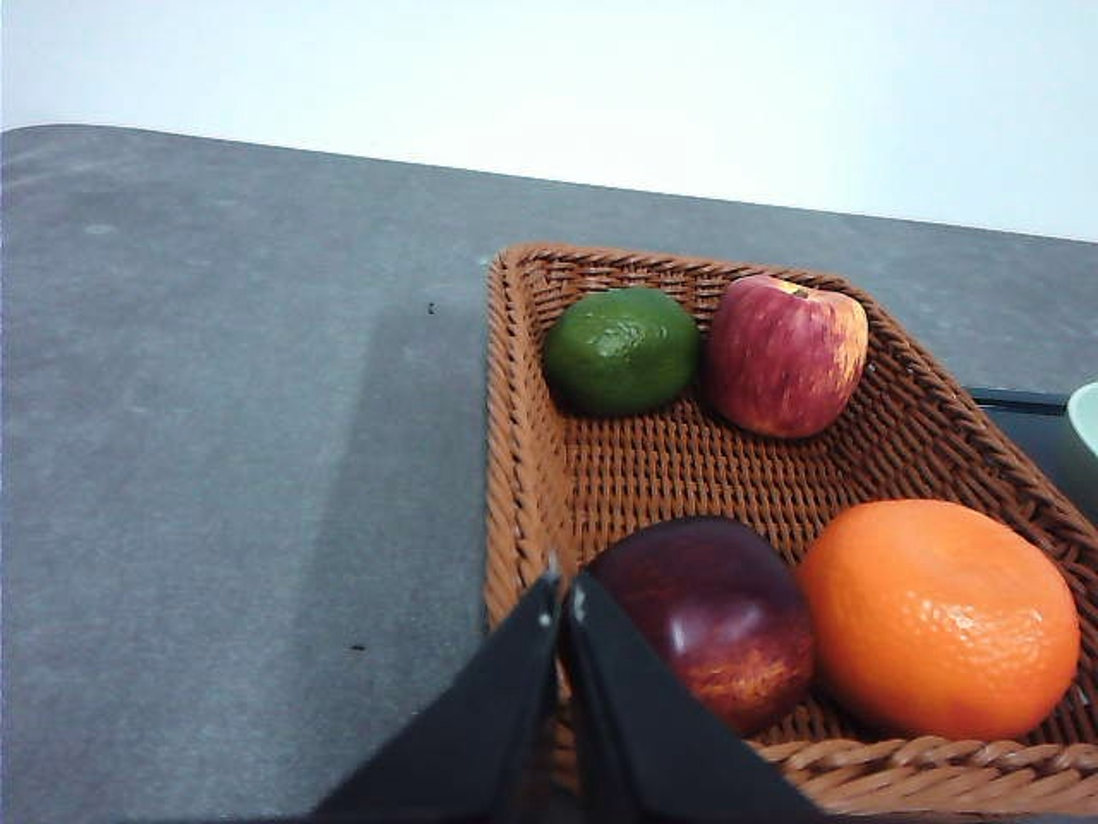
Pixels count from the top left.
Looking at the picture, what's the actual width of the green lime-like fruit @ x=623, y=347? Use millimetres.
72 millimeters
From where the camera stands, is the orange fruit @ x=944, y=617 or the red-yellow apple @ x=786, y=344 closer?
the orange fruit
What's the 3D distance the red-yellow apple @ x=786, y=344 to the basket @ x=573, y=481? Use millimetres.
108 millimeters
